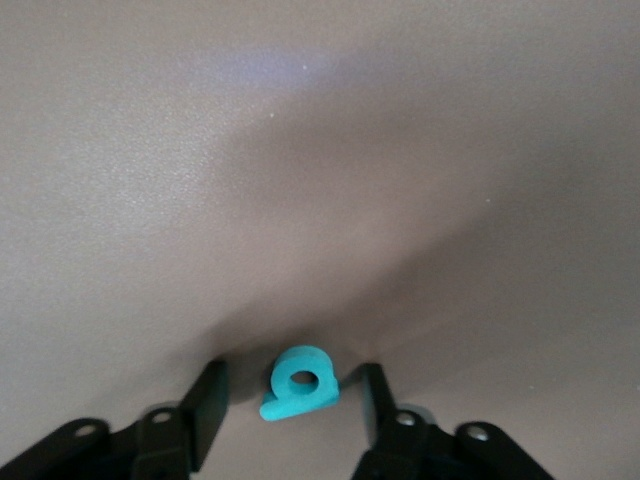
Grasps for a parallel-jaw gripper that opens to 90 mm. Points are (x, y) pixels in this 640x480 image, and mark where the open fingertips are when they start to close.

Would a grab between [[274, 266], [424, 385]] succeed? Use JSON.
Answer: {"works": false, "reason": "misses"}

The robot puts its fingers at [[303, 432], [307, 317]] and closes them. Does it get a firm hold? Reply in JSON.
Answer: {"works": true}

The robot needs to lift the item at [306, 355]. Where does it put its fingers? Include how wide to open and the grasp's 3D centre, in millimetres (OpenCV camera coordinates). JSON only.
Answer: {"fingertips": [[278, 323], [311, 424]], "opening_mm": 46, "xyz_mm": [-11, 53, 152]}

